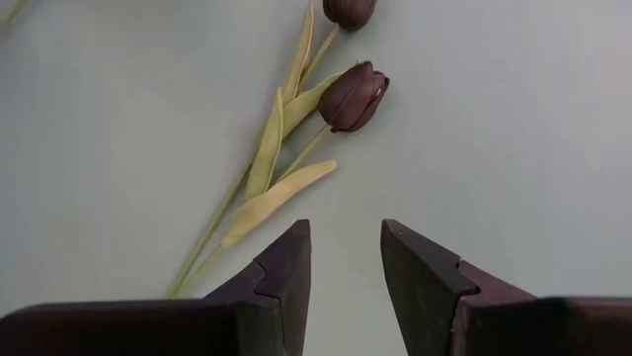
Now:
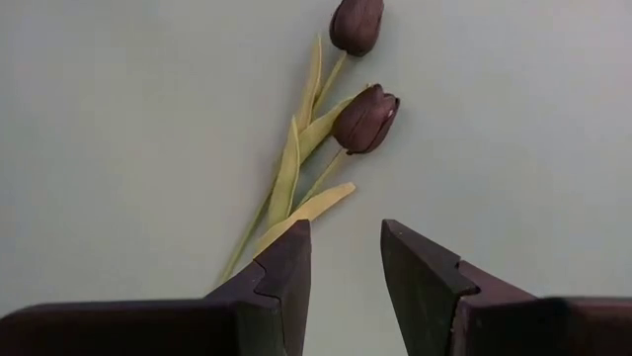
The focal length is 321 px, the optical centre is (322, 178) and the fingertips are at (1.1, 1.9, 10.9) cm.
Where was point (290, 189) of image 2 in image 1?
[271, 162]
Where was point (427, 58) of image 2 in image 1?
[420, 40]
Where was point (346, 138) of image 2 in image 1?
[331, 114]
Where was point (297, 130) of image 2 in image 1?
[282, 101]
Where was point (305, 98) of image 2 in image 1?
[293, 70]
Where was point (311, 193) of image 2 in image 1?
[292, 168]
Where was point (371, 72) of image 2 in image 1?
[363, 49]
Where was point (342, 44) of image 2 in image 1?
[335, 15]
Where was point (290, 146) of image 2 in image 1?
[274, 118]
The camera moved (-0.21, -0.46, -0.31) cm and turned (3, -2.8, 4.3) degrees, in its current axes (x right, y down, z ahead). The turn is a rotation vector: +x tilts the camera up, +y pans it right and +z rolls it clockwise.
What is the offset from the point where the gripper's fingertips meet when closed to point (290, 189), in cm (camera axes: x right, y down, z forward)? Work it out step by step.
In image 1: (271, 162)
Lens distortion: small
Corrected for the turn = (271, 162) rotated by (-3, 2.8, -4.3) degrees = (287, 182)
Shift in y = 182 - 189 = -7 px, too small to triangulate
Depth by eye ≈ 21.7 cm
Right of the camera = (x - centre x) × depth / focal length = (290 - 322) × 21.7 / 321 = -2.2 cm
Down from the camera = (y - centre y) × depth / focal length = (189 - 178) × 21.7 / 321 = 0.7 cm
Offset = (right, down, depth) - fingertips = (-2.2, 0.7, 21.7) - (1.1, 1.9, 10.9) = (-3.3, -1.2, 10.8) cm
Would the fingertips close on that exact spot? no
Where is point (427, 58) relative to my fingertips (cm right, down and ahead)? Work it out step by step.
In image 1: (420, 40)
Lens distortion: small
Corrected for the turn = (420, 40) rotated by (-3, 2.8, -4.3) degrees = (425, 50)
Shift in y = 50 - 58 = -8 px, too small to triangulate
Depth by eye ≈ 21.9 cm
Right of the camera = (x - centre x) × depth / focal length = (427 - 322) × 21.9 / 321 = 7.2 cm
Down from the camera = (y - centre y) × depth / focal length = (58 - 178) × 21.9 / 321 = -8.2 cm
Offset = (right, down, depth) - fingertips = (7.2, -8.2, 21.9) - (1.1, 1.9, 10.9) = (6.1, -10.1, 11.0) cm
Would the fingertips close on that exact spot? no
